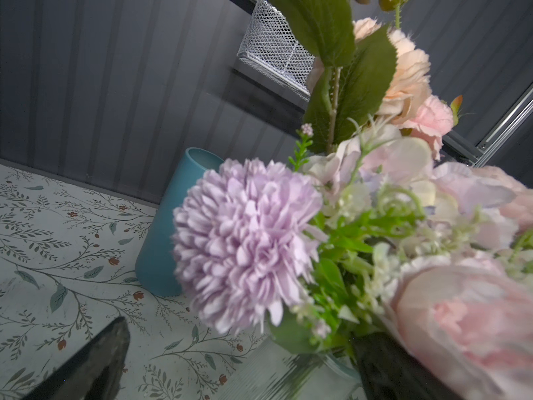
**Question:** how far left or right do the fingers have to go to be in line with the blue vase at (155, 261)
Answer in cm. Tell me briefly.
**Answer:** Roughly 12.1 cm left.

**Question:** How much approach distance remains between the fingertips and the blue vase? Answer in cm. Tell me briefly.
**Answer:** Around 20.0 cm to go.

